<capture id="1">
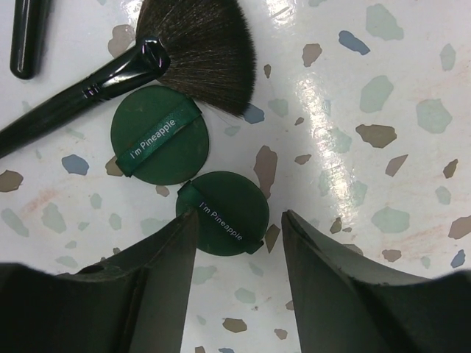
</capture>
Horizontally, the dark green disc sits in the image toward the left.
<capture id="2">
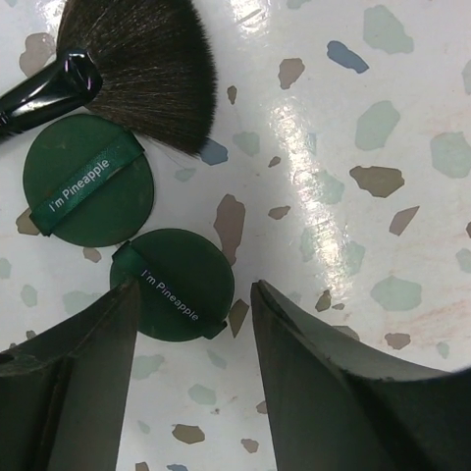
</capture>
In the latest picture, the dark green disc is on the left.
